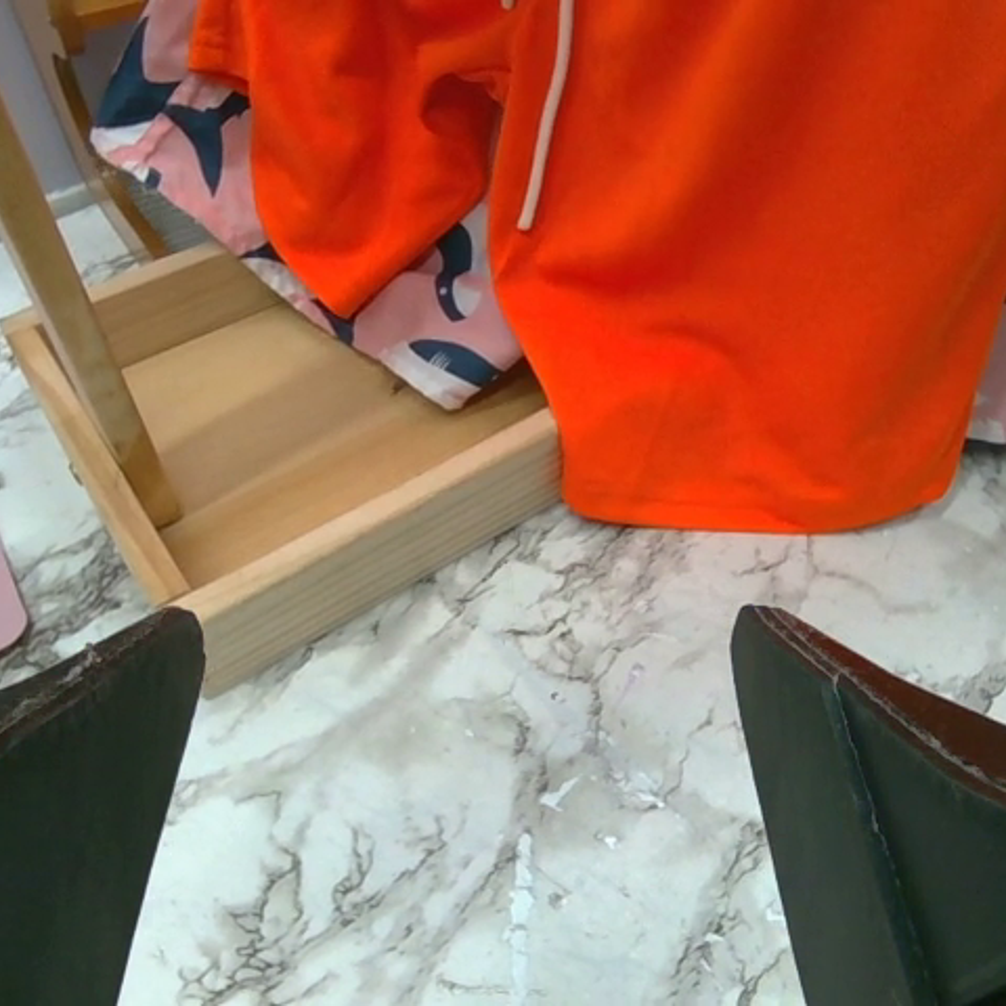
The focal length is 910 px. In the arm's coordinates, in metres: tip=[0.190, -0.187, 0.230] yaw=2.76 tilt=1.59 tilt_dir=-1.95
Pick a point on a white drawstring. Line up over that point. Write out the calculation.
White drawstring: at (548, 120)
Where the gripper would land: (503, 984)
Gap right in the picture: about 0.022 m
Gap up in the picture: about 0.284 m
Picture right, in the arm's axes = (cos(yaw), sin(yaw)) = (cos(2.76), sin(2.76)) = (-0.928, 0.372)
Picture up, in the arm's axes = (-sin(yaw), cos(yaw)) = (-0.372, -0.928)
Move = gap right * picture right + gap up * picture up = 0.022 * (-0.928, 0.372) + 0.284 * (-0.372, -0.928) = (-0.126, -0.255) m
Target = tip + move = (0.190, -0.187) + (-0.126, -0.255) = (0.064, -0.442) m
Distance to move = sqrt((-0.126)^2 + (-0.255)^2) = 0.284 m
Lined up to begin with (within 0.02 m)? 0.284 >= 0.02, so no
